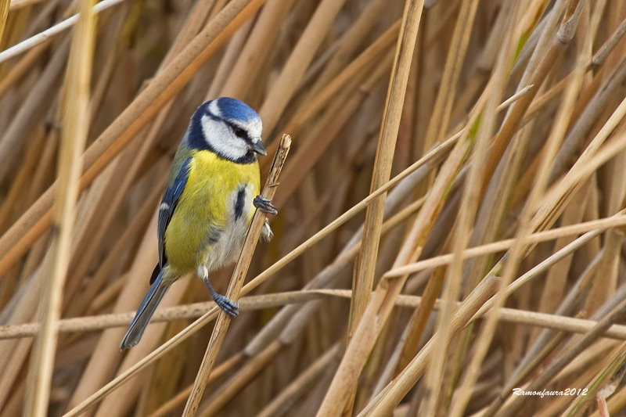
Operator: Give me the range from the camera to the small bird perched. [metres]
Robot: 0.414
Operator: Give me the range from the camera to the point at <244, 185>. [metres]
Robot: 0.410
Operator: Give me the range from the camera to the point at <242, 194>. [metres]
Robot: 0.410
Operator: Give me the range from the camera to the broken reed stalk near <236, 280>. [metres]
Robot: 0.342
Operator: Give me the range from the camera to the point at <299, 57>. [metres]
Robot: 0.407
Operator: Give me the range from the camera to the point at <160, 282>. [metres]
Robot: 0.420
Operator: Next, the distance between the broken reed stalk near <236, 280> and the point at <244, 185>. [metres]
Robot: 0.077
